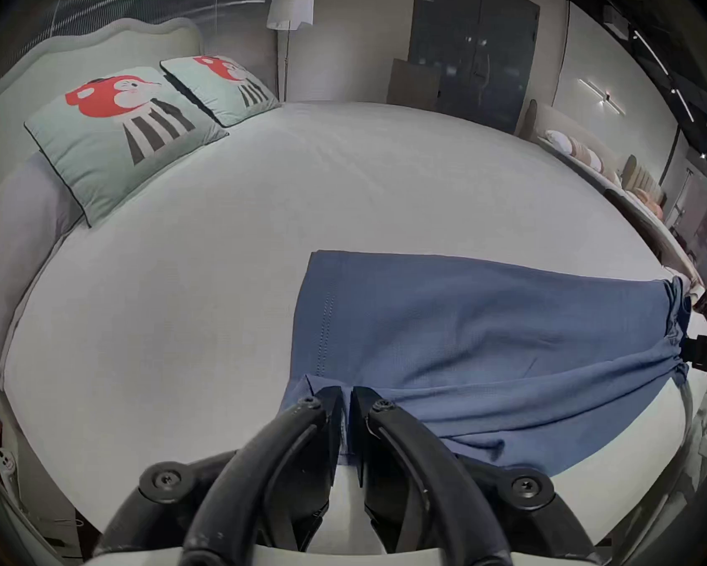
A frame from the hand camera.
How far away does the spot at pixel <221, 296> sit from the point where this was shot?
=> 6.4 inches
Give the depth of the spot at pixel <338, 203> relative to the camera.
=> 9.6 inches
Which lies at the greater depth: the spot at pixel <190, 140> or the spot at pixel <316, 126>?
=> the spot at pixel <316, 126>
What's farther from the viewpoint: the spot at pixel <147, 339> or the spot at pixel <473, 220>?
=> the spot at pixel <473, 220>
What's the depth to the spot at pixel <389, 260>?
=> 7.5 inches
